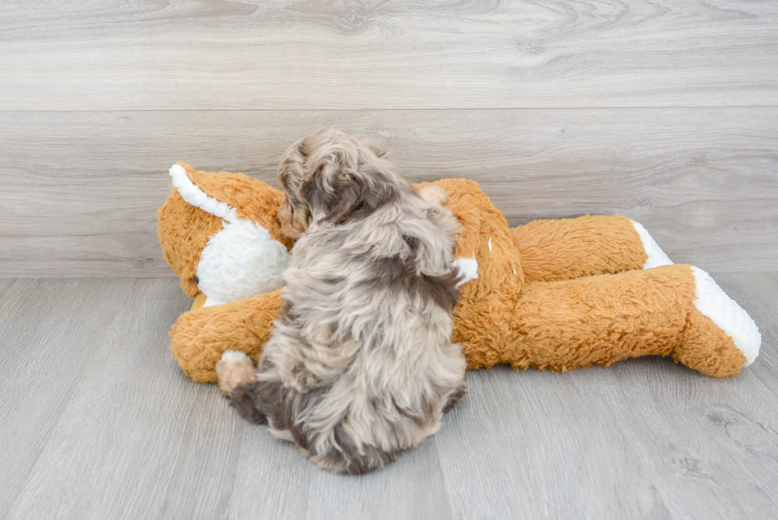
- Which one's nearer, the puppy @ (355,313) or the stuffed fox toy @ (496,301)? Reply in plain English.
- When the puppy @ (355,313) and the stuffed fox toy @ (496,301) are compared by distance to the camera, the closer is the puppy.
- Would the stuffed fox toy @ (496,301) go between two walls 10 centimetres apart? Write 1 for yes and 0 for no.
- 0
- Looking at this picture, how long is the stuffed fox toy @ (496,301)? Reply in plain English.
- Tip to tip, the stuffed fox toy @ (496,301) measures about 58.1 centimetres.
